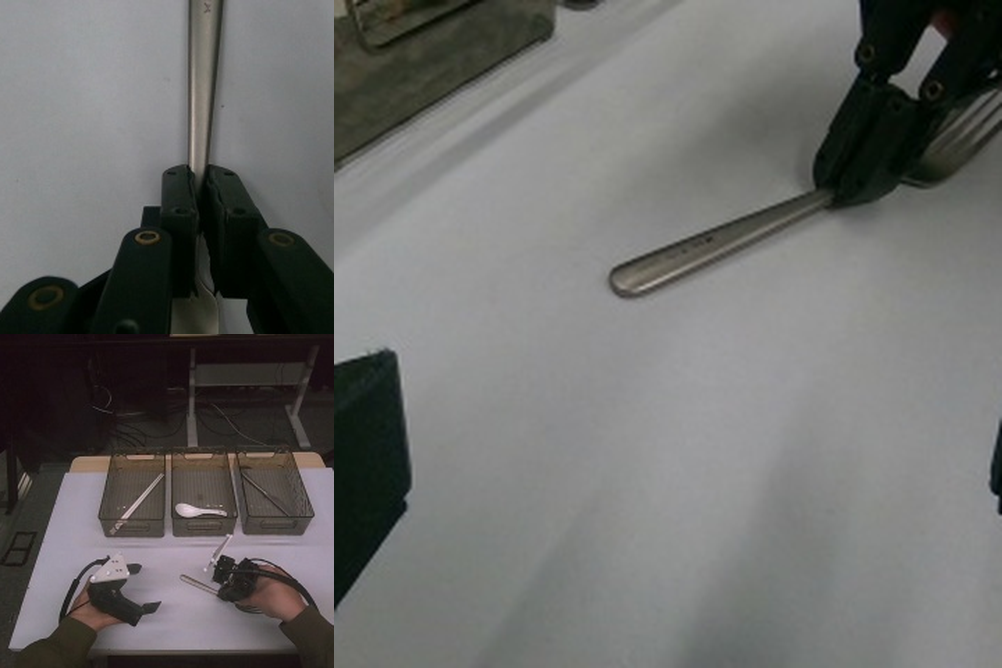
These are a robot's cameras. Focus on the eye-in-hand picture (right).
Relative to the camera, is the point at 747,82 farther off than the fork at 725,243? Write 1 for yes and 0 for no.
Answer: 1
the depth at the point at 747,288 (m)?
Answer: I'd say 0.196 m.
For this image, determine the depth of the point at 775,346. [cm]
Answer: Around 18.3 cm.
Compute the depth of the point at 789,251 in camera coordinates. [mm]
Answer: That's 210 mm.
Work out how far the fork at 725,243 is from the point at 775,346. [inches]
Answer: That's roughly 1.7 in.
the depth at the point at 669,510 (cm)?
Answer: Around 14.6 cm.
